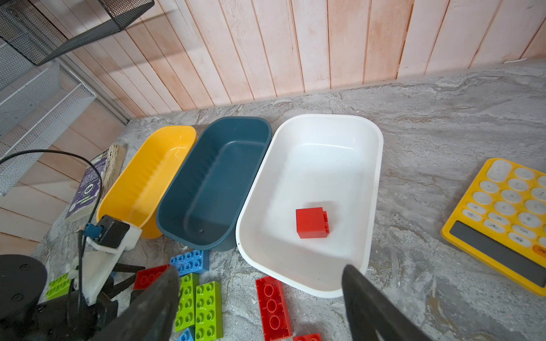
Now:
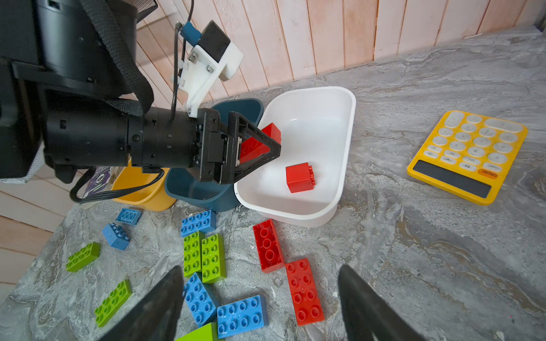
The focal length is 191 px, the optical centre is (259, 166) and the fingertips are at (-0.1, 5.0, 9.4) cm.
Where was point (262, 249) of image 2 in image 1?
[265, 312]
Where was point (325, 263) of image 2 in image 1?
[340, 339]
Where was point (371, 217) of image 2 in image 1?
[396, 285]
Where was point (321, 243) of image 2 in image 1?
[335, 310]
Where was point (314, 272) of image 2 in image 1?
out of view
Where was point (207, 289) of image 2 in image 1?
out of view
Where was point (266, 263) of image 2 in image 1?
[270, 333]
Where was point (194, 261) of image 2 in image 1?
[187, 312]
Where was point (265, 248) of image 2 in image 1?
[269, 311]
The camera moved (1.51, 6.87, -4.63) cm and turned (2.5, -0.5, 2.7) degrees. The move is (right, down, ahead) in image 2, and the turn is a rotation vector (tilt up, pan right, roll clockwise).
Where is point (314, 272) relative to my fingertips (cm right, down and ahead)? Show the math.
Same point in image 1: out of view, so can't triangulate
Depth ≈ 25.8 cm
Right of the camera ≈ 7.5 cm
Down from the camera ≈ 13.4 cm
From the fingertips = (right, down, depth) − fingertips = (7.5, 13.4, 25.8) − (-0.1, 5.0, 9.4) = (7.6, 8.4, 16.4) cm
Between the fingers? no
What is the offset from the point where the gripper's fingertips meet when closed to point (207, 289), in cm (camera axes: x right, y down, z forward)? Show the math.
Same point in image 1: out of view, so can't triangulate
Depth ≈ 28.6 cm
Right of the camera ≈ -7.8 cm
Down from the camera ≈ 17.3 cm
From the fingertips = (right, down, depth) − fingertips = (-7.8, 17.3, 28.6) − (-0.1, 5.0, 9.4) = (-7.7, 12.3, 19.2) cm
Between the fingers? no
